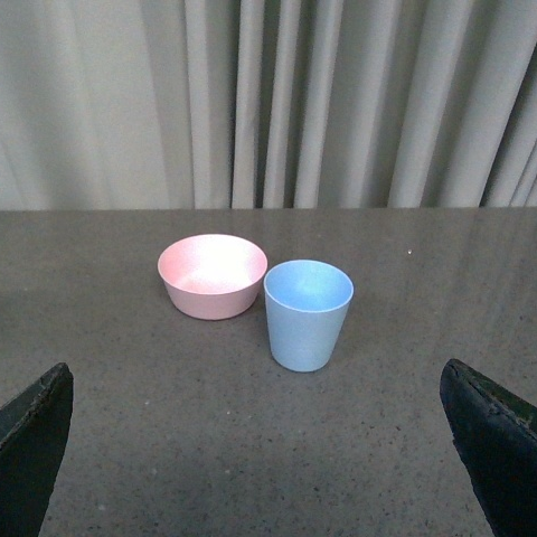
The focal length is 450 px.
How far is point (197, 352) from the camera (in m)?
0.438
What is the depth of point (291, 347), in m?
0.396
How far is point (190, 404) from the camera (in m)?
0.385
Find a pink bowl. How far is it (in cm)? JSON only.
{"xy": [212, 273], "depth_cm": 54.1}
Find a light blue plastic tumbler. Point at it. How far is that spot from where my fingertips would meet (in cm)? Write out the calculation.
Where the fingertips would meet: pixel (253, 373), depth ≈ 10.0 cm
Light blue plastic tumbler: pixel (309, 293), depth ≈ 42.8 cm
Forward = object depth − fingertip depth = 42.8 − 10.0 = 32.8 cm
Right of the fingertips ≈ 7.9 cm
Down from the fingertips ≈ -0.3 cm
Straight-line distance = √(forward² + right² + down²) = √(32.8² + 7.9² + (-0.3)²) = 33.7 cm
